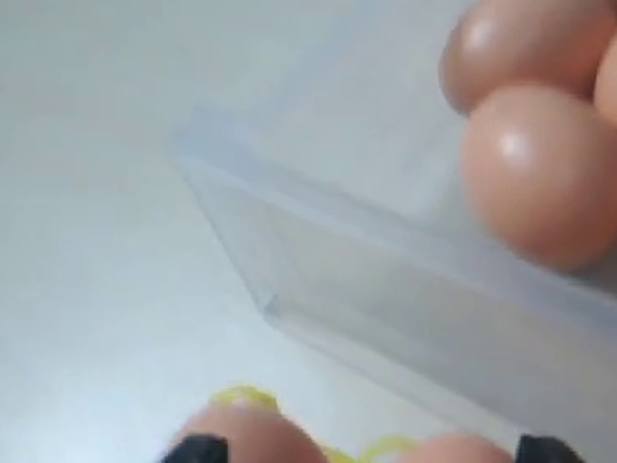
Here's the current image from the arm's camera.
Query: Is the width of the brown egg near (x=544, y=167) too great for fingers that open to 3 cm?
(a) No
(b) Yes
Result: (b) Yes
Query: To bring the box near (x=360, y=275) to the brown egg, is the motion to the right or to the left in the image?
(a) left
(b) right
Result: (b) right
Query: Picture-wise, does getting the box near (x=360, y=275) to the brown egg require moving it down or up?
(a) down
(b) up
Result: (b) up
